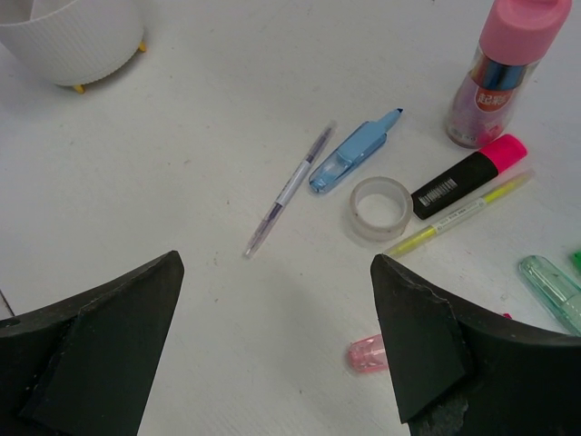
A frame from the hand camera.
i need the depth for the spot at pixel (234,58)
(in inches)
roughly 15.9 inches
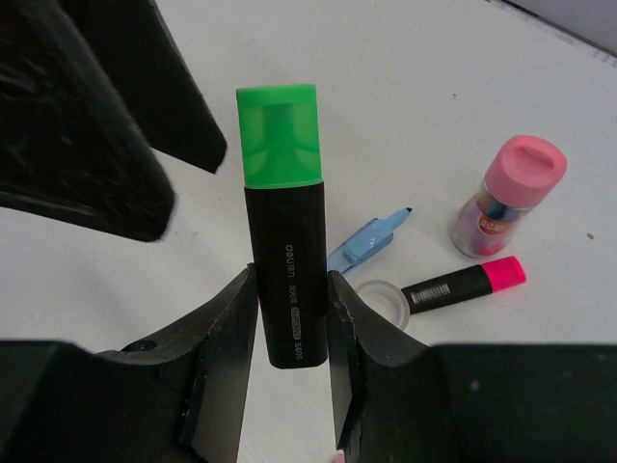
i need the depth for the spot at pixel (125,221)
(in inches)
roughly 3.3 inches
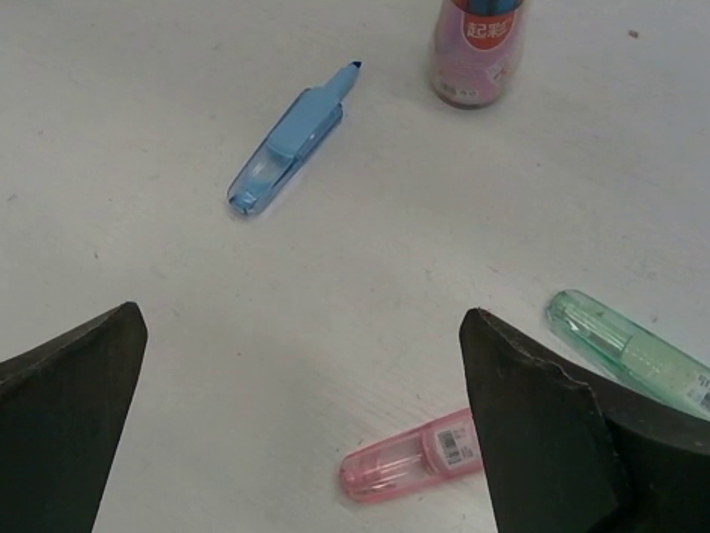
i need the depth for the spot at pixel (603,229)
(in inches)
roughly 12.0 inches
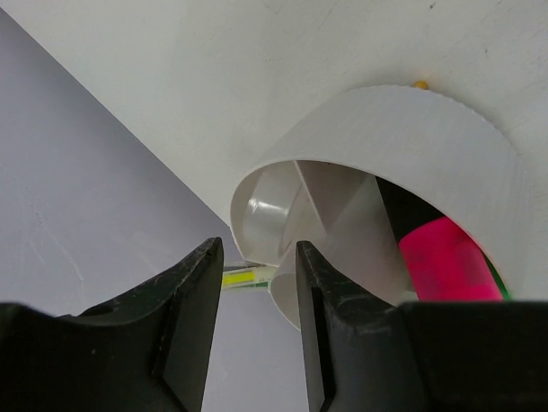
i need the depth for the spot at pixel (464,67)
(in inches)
roughly 6.9 inches
